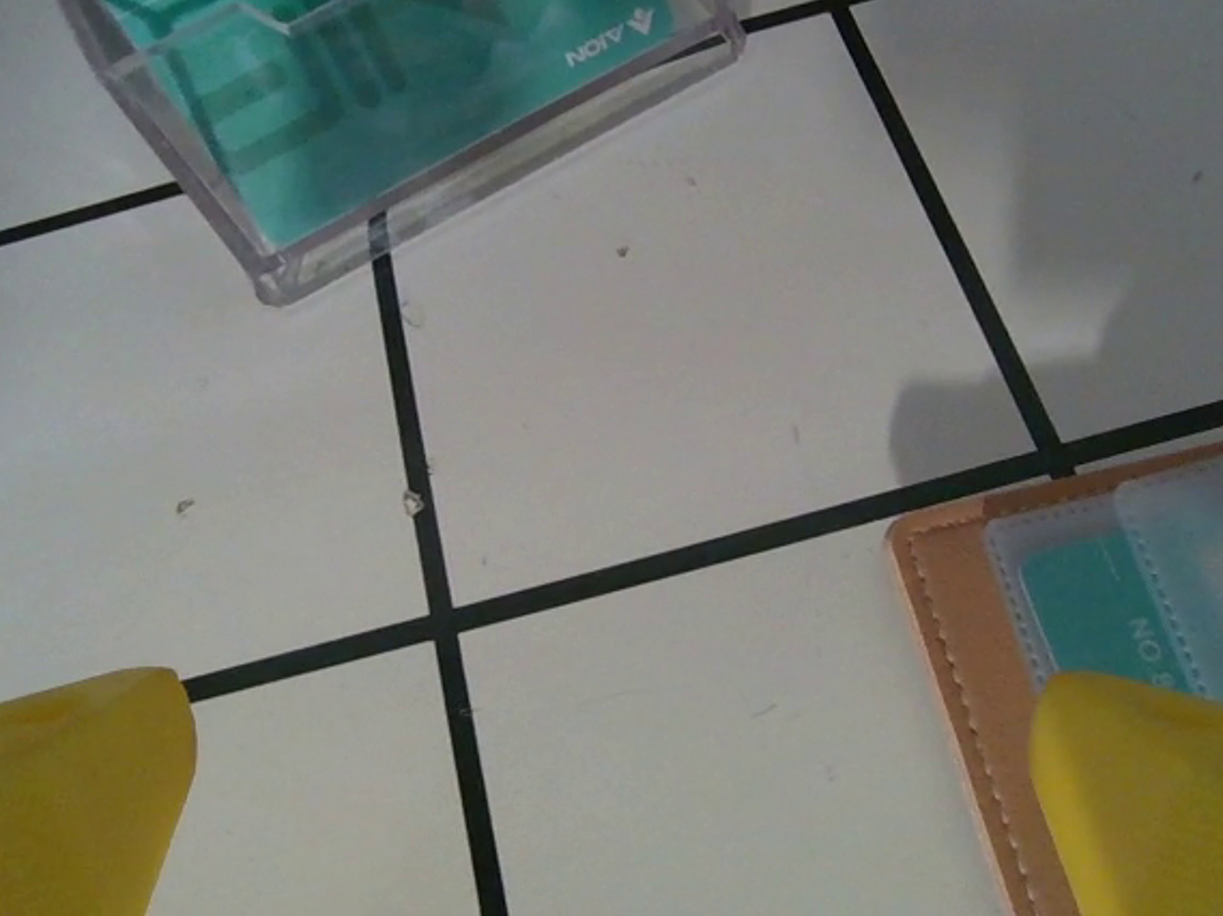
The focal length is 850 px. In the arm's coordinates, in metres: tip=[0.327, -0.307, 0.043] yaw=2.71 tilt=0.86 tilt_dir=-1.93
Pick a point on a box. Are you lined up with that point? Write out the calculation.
Box: at (344, 61)
Spot straight below the gripper: (625, 726)
Gap right in the image ≈ -0.045 m
Gap up in the image ≈ 0.102 m
Image right, in the arm's axes = (cos(yaw), sin(yaw)) = (cos(2.71), sin(2.71)) = (-0.908, 0.418)
Image up, in the arm's axes = (-sin(yaw), cos(yaw)) = (-0.418, -0.908)
Move = gap right * image right + gap up * image up = -0.045 * (-0.908, 0.418) + 0.102 * (-0.418, -0.908) = (-0.002, -0.111) m
Target = tip + move = (0.327, -0.307) + (-0.002, -0.111) = (0.325, -0.418) m
Length of the move = sqrt((-0.002)^2 + (-0.111)^2) = 0.111 m
Lined up (within 0.02 m)? 0.111 >= 0.02, so no
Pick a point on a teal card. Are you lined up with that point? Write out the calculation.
Teal card: at (1095, 605)
Spot straight below the gripper: (625, 726)
Gap right in the image ≈ 0.066 m
Gap up in the image ≈ 0.016 m
Image right, in the arm's axes = (cos(yaw), sin(yaw)) = (cos(2.71), sin(2.71)) = (-0.908, 0.418)
Image up, in the arm's axes = (-sin(yaw), cos(yaw)) = (-0.418, -0.908)
Move = gap right * image right + gap up * image up = 0.066 * (-0.908, 0.418) + 0.016 * (-0.418, -0.908) = (-0.067, 0.013) m
Target = tip + move = (0.327, -0.307) + (-0.067, 0.013) = (0.260, -0.294) m
Length of the move = sqrt((-0.067)^2 + 0.013^2) = 0.068 m
Lined up (within 0.02 m)? 0.068 >= 0.02, so no
